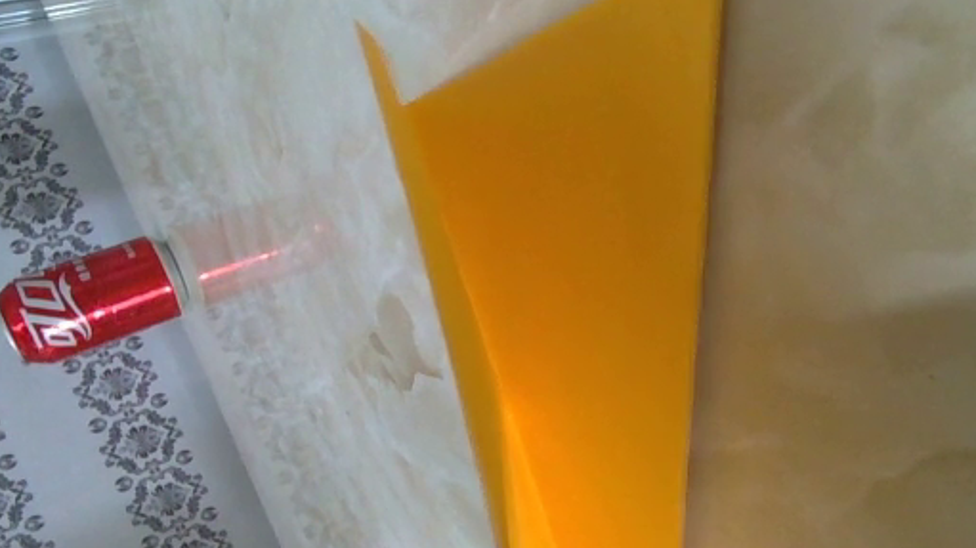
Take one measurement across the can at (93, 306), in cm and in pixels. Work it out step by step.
Physical size ≈ 6.2 cm
Opposite edges: (75, 257), (106, 341)
Size in pixels = sqrt((106 - 75)^2 + (341 - 257)^2) = 90 px
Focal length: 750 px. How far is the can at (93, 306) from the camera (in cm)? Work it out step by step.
Depth = focal length * physical size / size in pixels = 750 * 6.2 / 90 = 51.7 cm
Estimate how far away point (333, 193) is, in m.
0.21
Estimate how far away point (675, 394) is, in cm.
11.3
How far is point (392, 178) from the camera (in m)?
0.17
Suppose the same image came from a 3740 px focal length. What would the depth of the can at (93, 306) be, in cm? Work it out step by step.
Depth = focal length * physical size / size in pixels = 3740 * 6.2 / 90 = 257.6 cm
